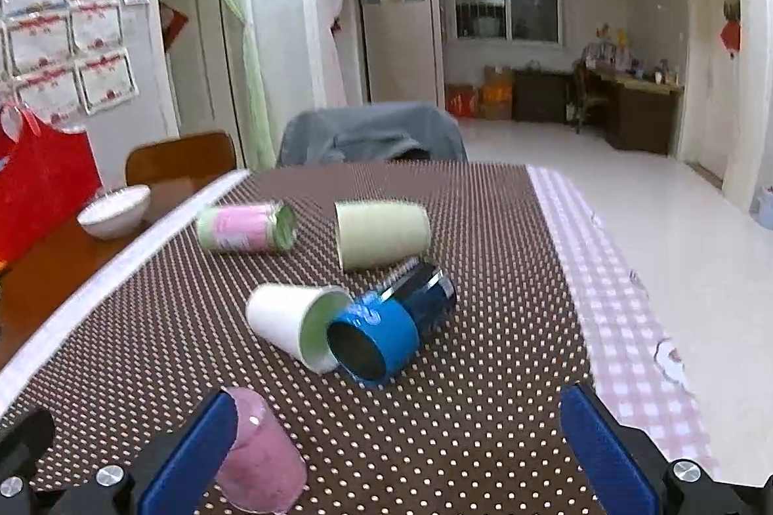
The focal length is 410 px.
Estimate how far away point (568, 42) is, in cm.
403.8
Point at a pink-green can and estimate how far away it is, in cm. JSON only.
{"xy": [266, 226], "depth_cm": 49.1}
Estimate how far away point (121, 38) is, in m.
1.058
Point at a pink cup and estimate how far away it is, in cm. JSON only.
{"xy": [263, 475], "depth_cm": 21.7}
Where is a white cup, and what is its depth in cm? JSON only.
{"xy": [289, 315], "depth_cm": 32.6}
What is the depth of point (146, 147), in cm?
104.8
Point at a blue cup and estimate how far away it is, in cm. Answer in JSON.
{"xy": [376, 336], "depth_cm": 29.5}
